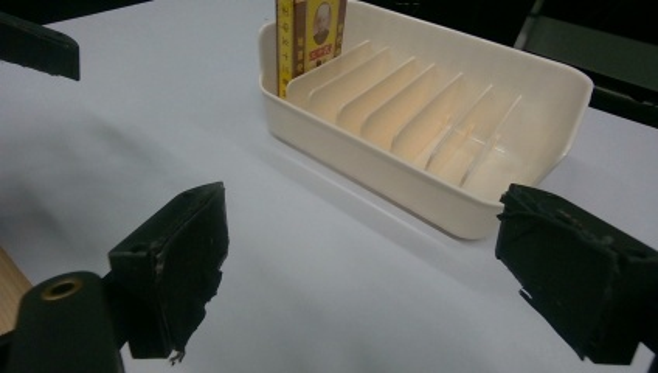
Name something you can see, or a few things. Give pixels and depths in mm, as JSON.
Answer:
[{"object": "tray", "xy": [435, 131], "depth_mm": 313}]

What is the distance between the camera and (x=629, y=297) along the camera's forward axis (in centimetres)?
6.0

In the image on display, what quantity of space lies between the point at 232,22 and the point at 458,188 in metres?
0.450

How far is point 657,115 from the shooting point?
1610mm

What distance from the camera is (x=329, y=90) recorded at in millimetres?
281

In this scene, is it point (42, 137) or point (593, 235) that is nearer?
point (593, 235)

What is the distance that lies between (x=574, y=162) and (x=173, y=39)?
19.69 inches

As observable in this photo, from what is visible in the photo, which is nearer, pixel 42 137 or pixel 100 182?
pixel 100 182

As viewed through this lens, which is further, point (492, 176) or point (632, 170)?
point (632, 170)

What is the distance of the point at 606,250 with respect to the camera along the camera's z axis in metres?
0.061

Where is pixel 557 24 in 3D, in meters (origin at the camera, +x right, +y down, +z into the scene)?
(0.959, -0.677, 1.399)

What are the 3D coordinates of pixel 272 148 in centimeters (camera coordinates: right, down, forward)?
(-5.1, -3.4, 30.8)

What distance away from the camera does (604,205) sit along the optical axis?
287 mm

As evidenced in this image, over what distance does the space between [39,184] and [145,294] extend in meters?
0.277

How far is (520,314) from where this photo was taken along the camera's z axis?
21.2 centimetres

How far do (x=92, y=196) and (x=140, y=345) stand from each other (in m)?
0.239

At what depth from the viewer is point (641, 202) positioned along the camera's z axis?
0.958ft

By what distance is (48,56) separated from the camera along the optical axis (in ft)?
0.617
